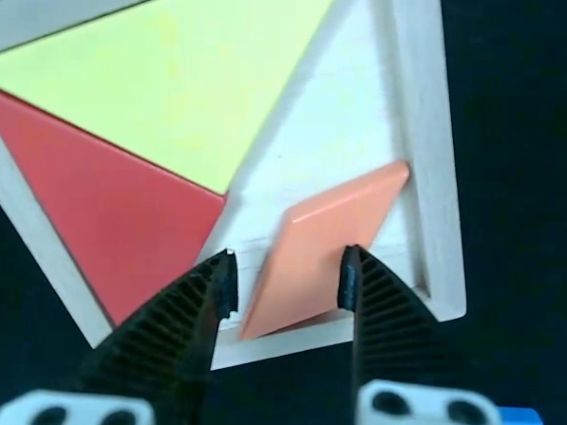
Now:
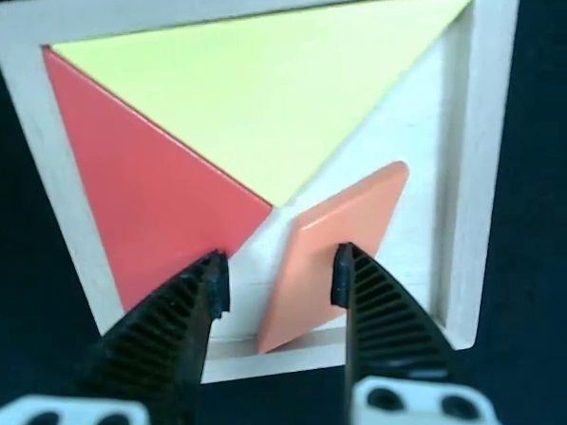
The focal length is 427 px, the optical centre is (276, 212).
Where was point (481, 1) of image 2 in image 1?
out of view
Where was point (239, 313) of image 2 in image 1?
hidden
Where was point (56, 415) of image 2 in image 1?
on the gripper
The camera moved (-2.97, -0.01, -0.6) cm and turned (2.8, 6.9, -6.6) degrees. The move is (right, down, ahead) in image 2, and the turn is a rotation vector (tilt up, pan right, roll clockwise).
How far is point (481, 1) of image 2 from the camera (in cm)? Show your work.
Match in image 1: out of view, so can't triangulate
Estimated depth ≈ 10.8 cm
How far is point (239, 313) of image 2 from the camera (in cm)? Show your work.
Match in image 1: hidden, so can't triangulate
Estimated depth ≈ 14.9 cm
